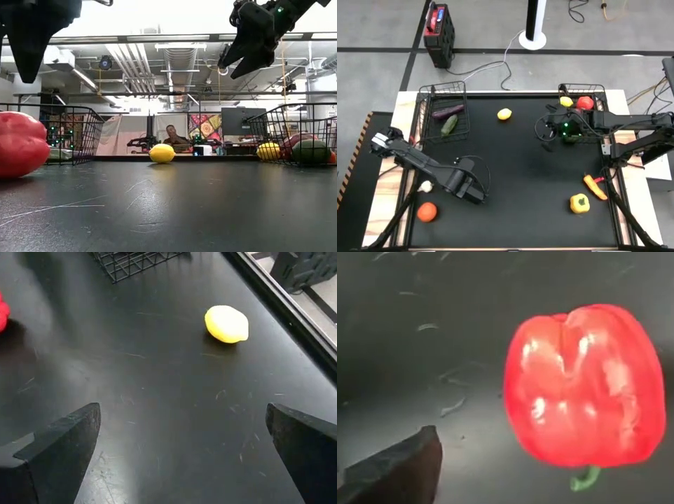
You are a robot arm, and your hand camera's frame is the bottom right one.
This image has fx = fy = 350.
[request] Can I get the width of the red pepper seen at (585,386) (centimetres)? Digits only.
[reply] 7.3
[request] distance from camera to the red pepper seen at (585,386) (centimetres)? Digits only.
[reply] 15.0
